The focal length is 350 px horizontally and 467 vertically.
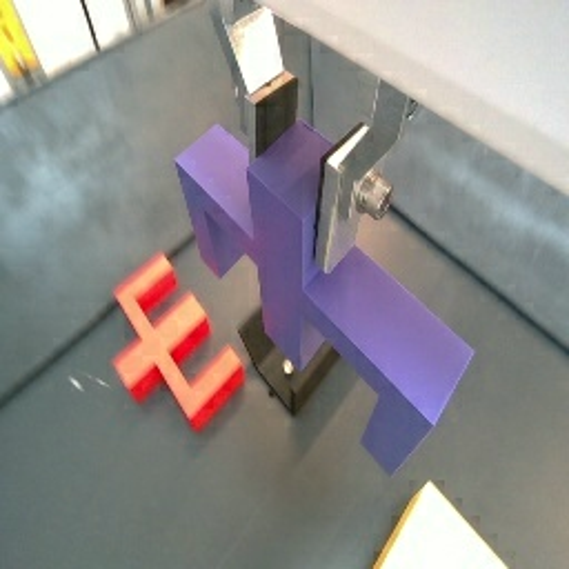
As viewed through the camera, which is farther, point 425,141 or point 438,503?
point 425,141

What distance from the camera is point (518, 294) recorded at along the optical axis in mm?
416

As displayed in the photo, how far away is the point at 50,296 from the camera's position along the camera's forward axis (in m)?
0.400

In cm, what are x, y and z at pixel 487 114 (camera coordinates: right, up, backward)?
(3.8, 2.3, -6.2)

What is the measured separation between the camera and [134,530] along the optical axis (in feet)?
1.057

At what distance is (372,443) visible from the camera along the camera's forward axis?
197mm

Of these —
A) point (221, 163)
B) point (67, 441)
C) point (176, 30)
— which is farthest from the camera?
point (176, 30)

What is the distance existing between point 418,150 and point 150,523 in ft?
1.531

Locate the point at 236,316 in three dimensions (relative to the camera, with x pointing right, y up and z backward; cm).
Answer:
(-5.0, -2.7, -42.5)

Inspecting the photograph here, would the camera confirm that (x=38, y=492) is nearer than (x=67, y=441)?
Yes

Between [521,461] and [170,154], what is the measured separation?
1.574 feet

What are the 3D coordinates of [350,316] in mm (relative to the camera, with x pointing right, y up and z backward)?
(33, -10, -159)

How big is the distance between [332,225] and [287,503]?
0.262m

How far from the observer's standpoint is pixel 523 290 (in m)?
0.413

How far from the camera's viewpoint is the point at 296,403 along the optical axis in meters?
0.351

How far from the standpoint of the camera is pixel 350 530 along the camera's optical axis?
1.047 ft

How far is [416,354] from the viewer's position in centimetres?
15.0

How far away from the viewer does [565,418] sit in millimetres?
362

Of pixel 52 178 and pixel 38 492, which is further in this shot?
pixel 52 178

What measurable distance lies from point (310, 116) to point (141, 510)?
1.537 ft

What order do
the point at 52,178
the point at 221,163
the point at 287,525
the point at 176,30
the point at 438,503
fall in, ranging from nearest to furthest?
the point at 221,163 < the point at 438,503 < the point at 287,525 < the point at 52,178 < the point at 176,30

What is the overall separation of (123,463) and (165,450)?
43 millimetres

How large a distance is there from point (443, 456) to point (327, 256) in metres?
0.284
